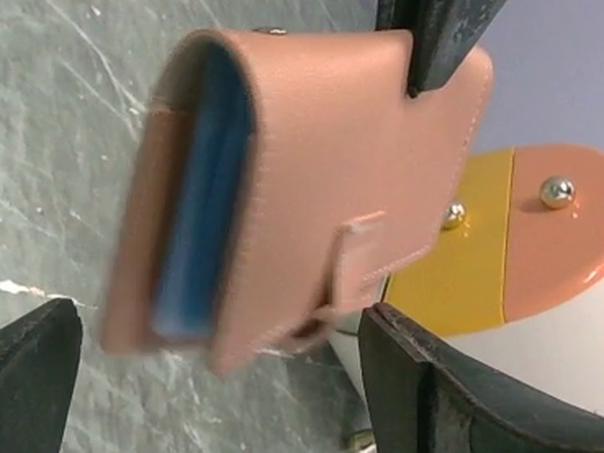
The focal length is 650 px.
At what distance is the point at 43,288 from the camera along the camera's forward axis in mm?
316

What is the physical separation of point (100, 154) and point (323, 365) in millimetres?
272

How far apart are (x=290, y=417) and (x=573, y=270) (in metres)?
0.225

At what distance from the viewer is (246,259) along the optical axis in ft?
0.406

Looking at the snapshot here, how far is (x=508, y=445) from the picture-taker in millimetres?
66

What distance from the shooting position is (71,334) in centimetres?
14.0

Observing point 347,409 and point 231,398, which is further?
point 347,409

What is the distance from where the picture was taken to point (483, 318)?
0.394 m

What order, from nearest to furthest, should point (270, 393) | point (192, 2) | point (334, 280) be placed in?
1. point (334, 280)
2. point (270, 393)
3. point (192, 2)

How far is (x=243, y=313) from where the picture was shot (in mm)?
130

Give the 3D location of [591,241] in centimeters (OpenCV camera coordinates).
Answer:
(17.6, 0.9, 41.0)

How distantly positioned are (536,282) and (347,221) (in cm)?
28.4

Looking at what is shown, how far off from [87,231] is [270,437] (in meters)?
0.206

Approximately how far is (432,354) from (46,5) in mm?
345

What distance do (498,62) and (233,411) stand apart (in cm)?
58.7

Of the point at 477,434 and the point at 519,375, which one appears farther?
the point at 519,375

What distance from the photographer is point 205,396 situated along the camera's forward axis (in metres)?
0.406

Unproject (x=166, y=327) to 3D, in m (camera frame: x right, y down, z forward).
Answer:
(-0.029, 0.021, 0.134)

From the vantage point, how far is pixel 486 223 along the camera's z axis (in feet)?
1.535

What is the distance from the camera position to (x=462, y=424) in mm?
79

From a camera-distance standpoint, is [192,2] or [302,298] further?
[192,2]

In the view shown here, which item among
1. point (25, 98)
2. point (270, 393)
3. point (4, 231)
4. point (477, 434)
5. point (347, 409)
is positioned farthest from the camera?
point (347, 409)

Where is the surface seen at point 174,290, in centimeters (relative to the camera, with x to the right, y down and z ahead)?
(-2.6, 1.3, 13.0)
